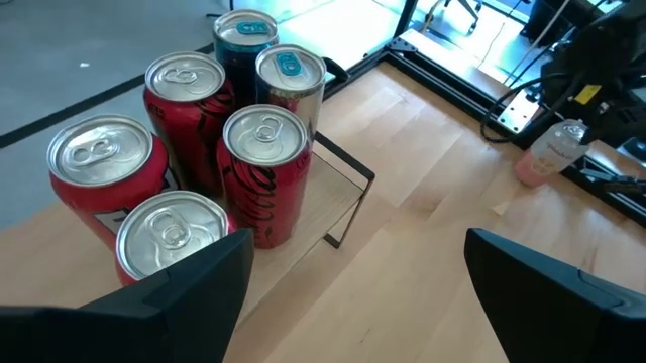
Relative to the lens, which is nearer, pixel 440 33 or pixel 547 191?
pixel 547 191

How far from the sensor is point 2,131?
1.432 m

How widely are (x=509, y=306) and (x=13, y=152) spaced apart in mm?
1905

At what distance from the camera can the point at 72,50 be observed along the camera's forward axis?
1.793 meters

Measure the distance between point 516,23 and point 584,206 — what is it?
292.5 cm

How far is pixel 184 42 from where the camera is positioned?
2.002 m

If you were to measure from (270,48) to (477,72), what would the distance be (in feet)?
2.240

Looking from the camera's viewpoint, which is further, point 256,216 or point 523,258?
point 256,216

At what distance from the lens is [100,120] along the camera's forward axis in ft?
0.645

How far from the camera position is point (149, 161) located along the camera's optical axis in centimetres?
19.4

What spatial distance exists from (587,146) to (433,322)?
369 millimetres

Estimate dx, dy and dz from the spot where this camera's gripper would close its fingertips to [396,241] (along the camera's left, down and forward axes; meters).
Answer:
(-0.097, 0.067, 0.386)

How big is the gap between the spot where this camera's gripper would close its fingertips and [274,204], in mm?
127

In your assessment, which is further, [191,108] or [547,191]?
[547,191]

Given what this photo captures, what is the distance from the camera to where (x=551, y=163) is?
54.8 centimetres

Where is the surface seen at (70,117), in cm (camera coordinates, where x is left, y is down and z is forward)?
(121.8, -32.2, 153.9)

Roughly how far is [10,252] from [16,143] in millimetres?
1605

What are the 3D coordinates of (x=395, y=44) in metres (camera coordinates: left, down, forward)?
(-0.163, -0.330, 0.765)

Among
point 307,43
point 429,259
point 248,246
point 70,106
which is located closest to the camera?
point 248,246

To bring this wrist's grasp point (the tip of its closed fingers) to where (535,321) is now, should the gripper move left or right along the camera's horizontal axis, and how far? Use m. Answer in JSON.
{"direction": "right", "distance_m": 0.038}

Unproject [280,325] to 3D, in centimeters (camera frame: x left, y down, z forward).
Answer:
(5.7, 17.4, 40.5)

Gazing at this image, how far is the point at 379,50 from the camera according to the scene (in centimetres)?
74.1

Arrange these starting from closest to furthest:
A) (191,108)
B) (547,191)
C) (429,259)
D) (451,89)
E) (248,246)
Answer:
(248,246), (191,108), (429,259), (547,191), (451,89)

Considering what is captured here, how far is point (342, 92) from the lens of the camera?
0.667m

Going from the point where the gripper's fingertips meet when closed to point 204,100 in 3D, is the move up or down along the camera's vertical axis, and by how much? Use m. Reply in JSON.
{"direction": "up", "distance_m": 0.078}

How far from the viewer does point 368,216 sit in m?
0.513
